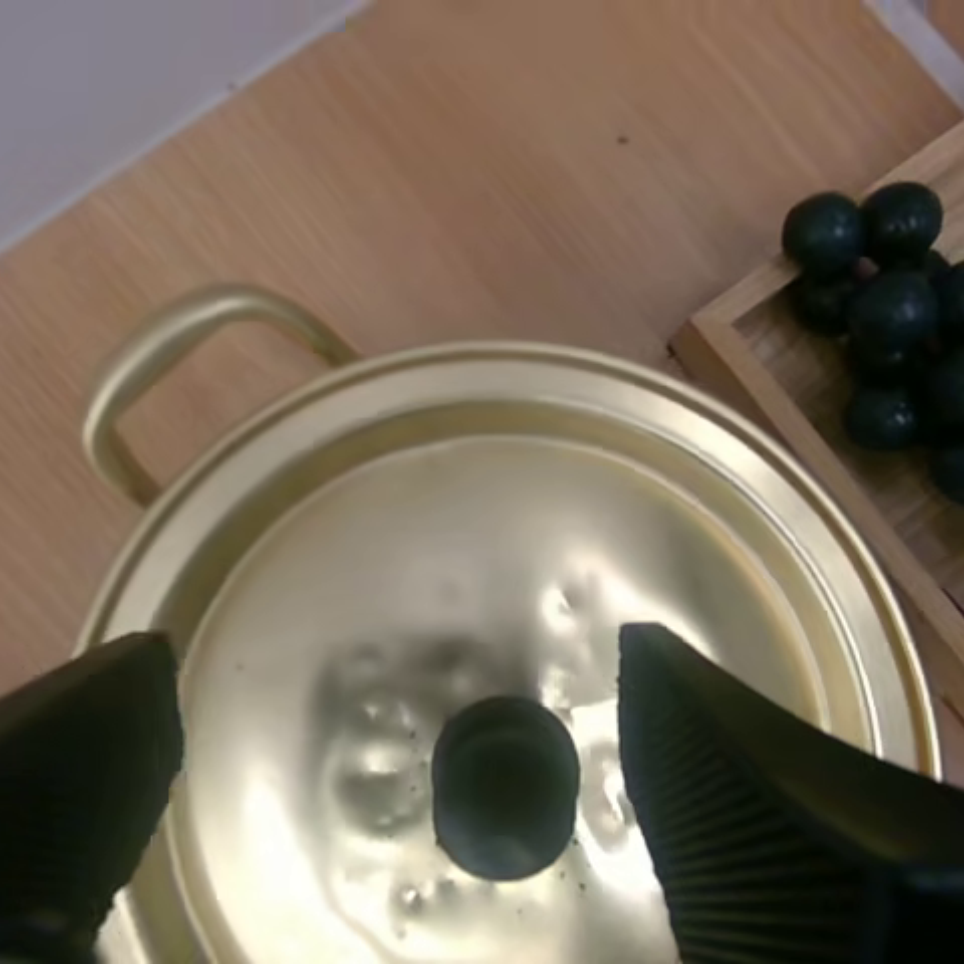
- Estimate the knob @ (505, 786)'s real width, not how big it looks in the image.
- Just about 2.4 centimetres.
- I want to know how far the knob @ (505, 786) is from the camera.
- About 12.4 centimetres from the camera.
